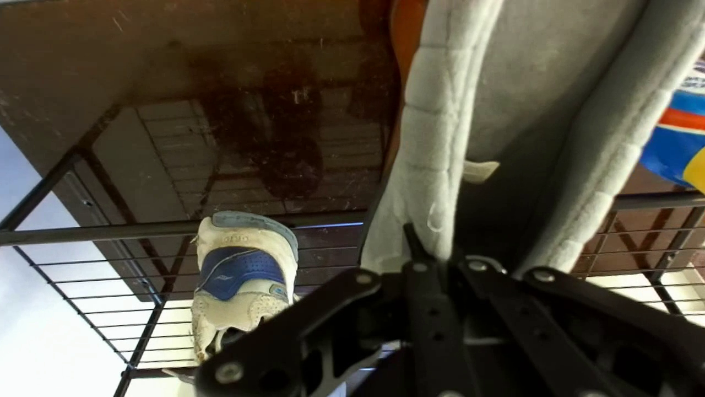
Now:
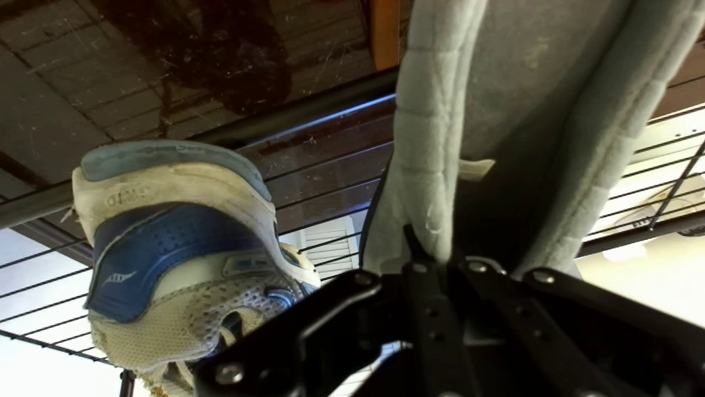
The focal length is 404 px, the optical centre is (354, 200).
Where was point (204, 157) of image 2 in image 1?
[275, 229]
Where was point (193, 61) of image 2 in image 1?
[267, 164]
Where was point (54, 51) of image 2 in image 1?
[188, 139]
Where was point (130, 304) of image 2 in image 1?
[226, 291]
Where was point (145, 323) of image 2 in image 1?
[231, 303]
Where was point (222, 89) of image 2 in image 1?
[278, 183]
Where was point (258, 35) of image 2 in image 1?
[312, 160]
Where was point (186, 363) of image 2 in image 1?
[221, 345]
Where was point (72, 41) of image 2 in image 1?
[202, 136]
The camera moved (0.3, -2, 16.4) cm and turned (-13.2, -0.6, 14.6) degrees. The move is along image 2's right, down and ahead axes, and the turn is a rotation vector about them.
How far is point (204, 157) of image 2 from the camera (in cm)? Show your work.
In image 1: (275, 229)
Lens distortion: small
With the camera's turn undone = (275, 229) rotated by (13.2, 0.6, -14.6) degrees = (277, 155)
Disparity in x = 277 - 204 = 73 px
Pixels from centre = 277 - 354 = -77 px
Depth = (focal length * move right - pixels from centre * move ahead) / disparity = (404 * 0.3 - (-77) * 16.4) / 73 = (121.2 - (-1262.8)) / 73 = 1384 / 73 = 19.0 cm
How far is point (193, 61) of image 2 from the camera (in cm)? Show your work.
In image 1: (267, 164)
Lens distortion: small
With the camera's turn undone = (267, 164) rotated by (13.2, 0.6, -14.6) degrees = (249, 92)
Disparity in x = 249 - 193 = 56 px
Pixels from centre = 249 - 354 = -105 px
Depth = (focal length * move right - pixels from centre * move ahead) / disparity = (404 * 0.3 - (-105) * 16.4) / 56 = (121.2 - (-1722)) / 56 = 1843.2 / 56 = 32.9 cm
